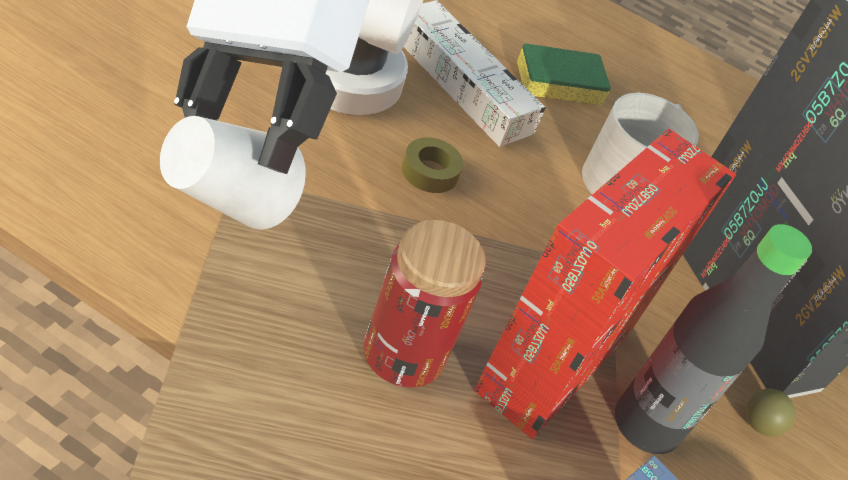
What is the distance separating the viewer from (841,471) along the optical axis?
0.814 m

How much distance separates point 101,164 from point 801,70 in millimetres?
598

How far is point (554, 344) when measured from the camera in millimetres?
689

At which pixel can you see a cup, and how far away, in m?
(230,171), 0.648 m

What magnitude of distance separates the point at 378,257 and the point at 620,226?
0.880ft

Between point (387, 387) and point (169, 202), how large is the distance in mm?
254

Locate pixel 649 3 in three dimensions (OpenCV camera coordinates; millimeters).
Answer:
(671, -703, 2856)

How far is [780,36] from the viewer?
9.554ft

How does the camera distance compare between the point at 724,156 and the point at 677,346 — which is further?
the point at 724,156

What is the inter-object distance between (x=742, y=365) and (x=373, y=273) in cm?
31.4

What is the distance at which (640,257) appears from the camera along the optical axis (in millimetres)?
628

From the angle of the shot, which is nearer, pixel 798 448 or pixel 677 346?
pixel 677 346

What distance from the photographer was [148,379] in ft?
5.357

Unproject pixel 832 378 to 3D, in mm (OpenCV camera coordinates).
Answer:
(362, 123, 851)

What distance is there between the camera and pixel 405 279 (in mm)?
684

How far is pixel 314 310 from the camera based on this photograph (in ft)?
2.600

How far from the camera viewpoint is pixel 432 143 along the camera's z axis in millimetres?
937

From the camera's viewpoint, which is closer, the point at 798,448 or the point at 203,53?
the point at 203,53
